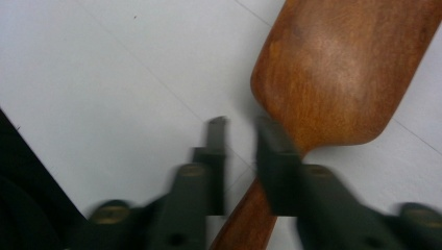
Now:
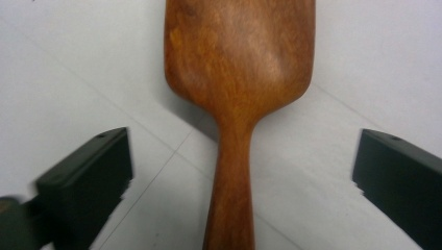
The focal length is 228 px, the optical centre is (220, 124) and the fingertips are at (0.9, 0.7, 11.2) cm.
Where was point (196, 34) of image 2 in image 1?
[294, 53]
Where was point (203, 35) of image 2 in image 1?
[300, 57]
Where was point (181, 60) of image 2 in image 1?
[271, 70]
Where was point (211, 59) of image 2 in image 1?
[297, 79]
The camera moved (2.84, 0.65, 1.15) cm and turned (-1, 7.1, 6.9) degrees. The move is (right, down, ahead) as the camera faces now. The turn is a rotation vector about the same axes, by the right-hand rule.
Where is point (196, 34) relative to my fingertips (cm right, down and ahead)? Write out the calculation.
Match in image 1: (294, 53)
Lens distortion: small
Without the rotation = (294, 53) rotated by (1, -7.1, -6.9) degrees = (255, 44)
Disparity in x = 255 - 196 = 59 px
Pixels from centre = 255 - 220 = 35 px
Depth = (focal length * move right - pixels from centre * move ahead) / disparity = (228 * 2.84 - 35 * 1.15) / 59 = (647.52 - 40.25) / 59 = 607.27 / 59 = 10.3 cm
Right of the camera = (x - centre x) * depth / focal length = (196 - 220) * 10.3 / 228 = -1.1 cm
Down from the camera = (y - centre y) * depth / focal length = (34 - 124) * 10.3 / 228 = -4.1 cm
From the fingertips = (right, down, depth) - fingertips = (-1.1, -4.1, 10.3) - (0.9, 0.7, 11.2) = (-2.0, -4.8, -0.9) cm
Would the fingertips close on that exact spot? no
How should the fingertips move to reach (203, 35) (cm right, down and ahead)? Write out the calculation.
Match in image 1: (300, 57)
Lens distortion: small
Without the rotation = (300, 57) rotated by (1, -7.1, -6.9) degrees = (261, 48)
Disparity in x = 261 - 203 = 58 px
Pixels from centre = 261 - 220 = 41 px
Depth = (focal length * move right - pixels from centre * move ahead) / disparity = (228 * 2.84 - 41 * 1.15) / 58 = (647.52 - 47.15) / 58 = 600.37 / 58 = 10.4 cm
Right of the camera = (x - centre x) * depth / focal length = (203 - 220) * 10.4 / 228 = -0.8 cm
Down from the camera = (y - centre y) * depth / focal length = (35 - 124) * 10.4 / 228 = -4.1 cm
From the fingertips = (right, down, depth) - fingertips = (-0.8, -4.1, 10.4) - (0.9, 0.7, 11.2) = (-1.7, -4.8, -0.8) cm
Would the fingertips close on that exact spot? no
